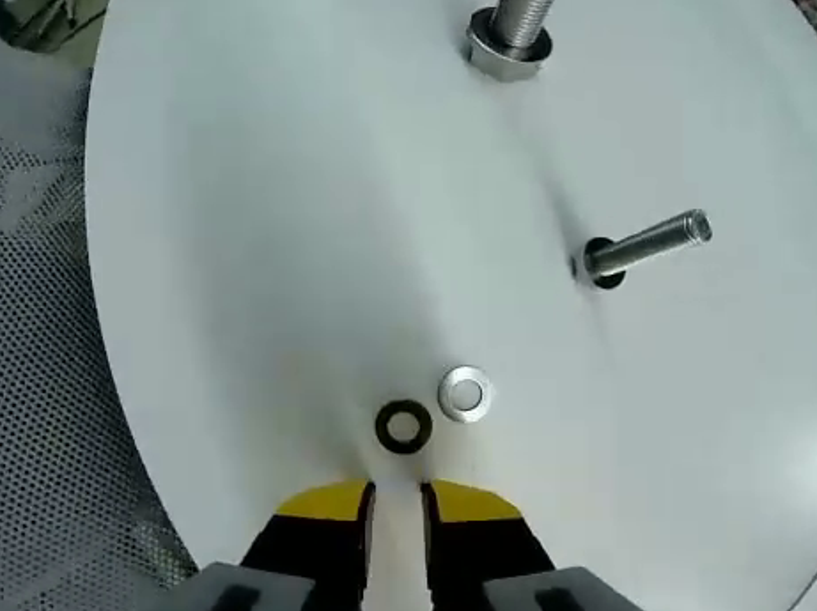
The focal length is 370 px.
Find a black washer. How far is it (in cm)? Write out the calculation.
Position in the image: (403, 406)
Endpoints: (376, 427), (431, 427)
Span in pixels = 431 - 376 = 55 px
Real span ~ 1.9 cm
Depth = focal length * real span / span in pixels = 370 * 1.9 / 55 = 12.8 cm
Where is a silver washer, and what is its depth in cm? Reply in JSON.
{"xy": [466, 374], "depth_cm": 12.4}
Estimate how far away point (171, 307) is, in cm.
13.0
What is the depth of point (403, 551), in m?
0.121
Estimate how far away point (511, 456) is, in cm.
12.2
